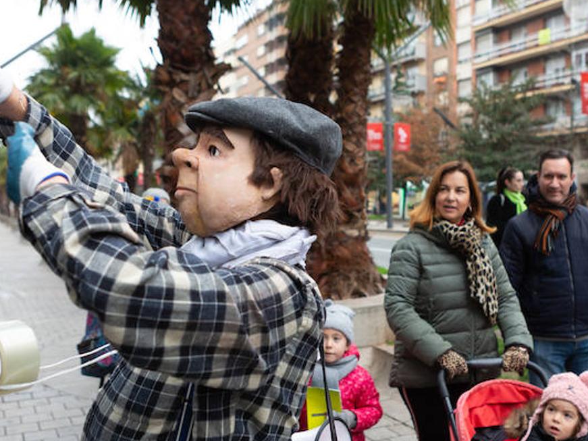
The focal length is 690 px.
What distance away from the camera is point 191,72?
6.53 meters

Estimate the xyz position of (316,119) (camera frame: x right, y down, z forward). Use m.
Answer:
(0.05, -0.22, 1.51)

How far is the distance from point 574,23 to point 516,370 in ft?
143

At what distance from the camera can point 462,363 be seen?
314 cm

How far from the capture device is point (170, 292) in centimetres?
111

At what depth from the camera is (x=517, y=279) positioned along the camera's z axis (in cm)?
387

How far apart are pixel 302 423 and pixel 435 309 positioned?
86 cm

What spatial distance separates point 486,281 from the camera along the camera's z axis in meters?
3.45

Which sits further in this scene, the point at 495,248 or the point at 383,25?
the point at 383,25

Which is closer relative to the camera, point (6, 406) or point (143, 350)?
point (143, 350)

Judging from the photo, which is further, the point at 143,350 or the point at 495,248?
the point at 495,248

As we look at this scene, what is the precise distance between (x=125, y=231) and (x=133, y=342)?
0.17m

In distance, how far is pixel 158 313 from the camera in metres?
1.11

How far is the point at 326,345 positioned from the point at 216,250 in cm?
209

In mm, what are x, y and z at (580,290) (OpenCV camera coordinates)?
(1573, 382, 3689)

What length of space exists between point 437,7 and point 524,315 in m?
4.02

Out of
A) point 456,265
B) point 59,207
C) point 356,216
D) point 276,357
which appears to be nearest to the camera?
point 59,207

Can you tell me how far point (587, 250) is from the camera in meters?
3.71

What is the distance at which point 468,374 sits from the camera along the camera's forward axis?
3.26 meters

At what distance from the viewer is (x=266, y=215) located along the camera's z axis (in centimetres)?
150

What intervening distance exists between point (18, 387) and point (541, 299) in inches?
123

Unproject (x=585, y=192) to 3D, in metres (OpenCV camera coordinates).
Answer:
(19.38, -1.90, 44.68)

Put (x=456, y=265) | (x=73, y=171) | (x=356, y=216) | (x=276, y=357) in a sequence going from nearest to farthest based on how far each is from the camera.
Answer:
(x=276, y=357)
(x=73, y=171)
(x=456, y=265)
(x=356, y=216)
